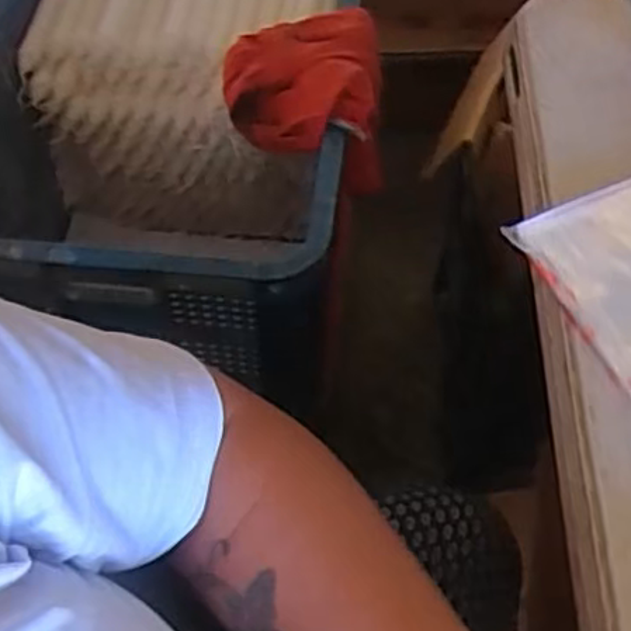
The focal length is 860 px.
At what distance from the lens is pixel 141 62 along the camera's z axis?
2.922 ft

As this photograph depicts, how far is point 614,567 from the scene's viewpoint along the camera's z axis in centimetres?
39.0

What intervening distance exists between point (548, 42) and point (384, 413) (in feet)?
2.365

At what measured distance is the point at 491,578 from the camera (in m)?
0.596

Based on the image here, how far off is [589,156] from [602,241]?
0.253ft

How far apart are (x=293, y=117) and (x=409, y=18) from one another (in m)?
0.699

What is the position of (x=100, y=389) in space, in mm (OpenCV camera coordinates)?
(-80, 28, 322)

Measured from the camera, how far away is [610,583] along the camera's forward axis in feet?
1.281

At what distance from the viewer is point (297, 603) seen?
35.7 centimetres

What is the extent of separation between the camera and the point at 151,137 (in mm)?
917

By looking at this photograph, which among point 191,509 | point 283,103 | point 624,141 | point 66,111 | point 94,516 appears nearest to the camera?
point 94,516

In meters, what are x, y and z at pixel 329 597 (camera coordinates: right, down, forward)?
(0.006, 0.117, 0.358)

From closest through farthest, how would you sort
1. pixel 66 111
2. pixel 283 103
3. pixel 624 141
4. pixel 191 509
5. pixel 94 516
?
pixel 94 516 < pixel 191 509 < pixel 624 141 < pixel 283 103 < pixel 66 111

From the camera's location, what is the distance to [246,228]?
1.045m

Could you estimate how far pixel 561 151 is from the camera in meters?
0.540

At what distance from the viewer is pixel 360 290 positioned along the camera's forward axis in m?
1.348

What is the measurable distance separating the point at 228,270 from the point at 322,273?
3.26 inches

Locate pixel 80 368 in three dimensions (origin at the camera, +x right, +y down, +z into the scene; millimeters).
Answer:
(-88, 20, 322)

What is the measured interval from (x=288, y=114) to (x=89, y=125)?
240mm

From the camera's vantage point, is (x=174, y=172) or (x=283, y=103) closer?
(x=283, y=103)

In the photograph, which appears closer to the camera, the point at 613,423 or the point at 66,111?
the point at 613,423

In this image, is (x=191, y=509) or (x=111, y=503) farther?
(x=191, y=509)

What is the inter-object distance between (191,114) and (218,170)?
0.220 feet
